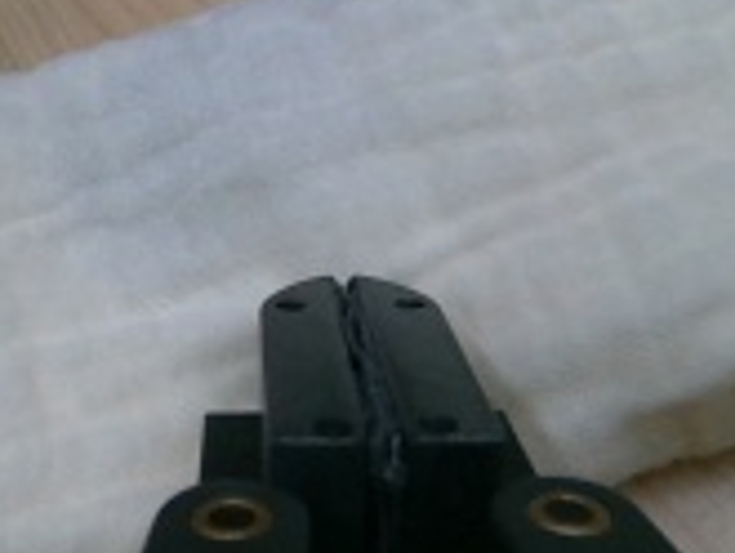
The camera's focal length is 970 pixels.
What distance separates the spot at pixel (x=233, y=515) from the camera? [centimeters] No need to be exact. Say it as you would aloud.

seven centimetres

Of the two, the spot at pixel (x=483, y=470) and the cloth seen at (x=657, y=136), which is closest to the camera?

the spot at pixel (x=483, y=470)

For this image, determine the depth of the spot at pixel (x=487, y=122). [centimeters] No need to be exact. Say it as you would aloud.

eleven centimetres

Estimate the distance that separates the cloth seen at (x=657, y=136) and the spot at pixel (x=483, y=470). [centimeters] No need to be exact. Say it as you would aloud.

five centimetres

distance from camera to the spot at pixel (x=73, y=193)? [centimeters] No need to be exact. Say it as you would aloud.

twelve centimetres

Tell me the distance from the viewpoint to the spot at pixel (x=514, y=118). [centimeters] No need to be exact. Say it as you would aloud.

twelve centimetres

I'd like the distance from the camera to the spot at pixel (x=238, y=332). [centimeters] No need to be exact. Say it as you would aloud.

ten centimetres

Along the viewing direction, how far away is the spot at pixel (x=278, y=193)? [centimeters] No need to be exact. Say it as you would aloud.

eleven centimetres

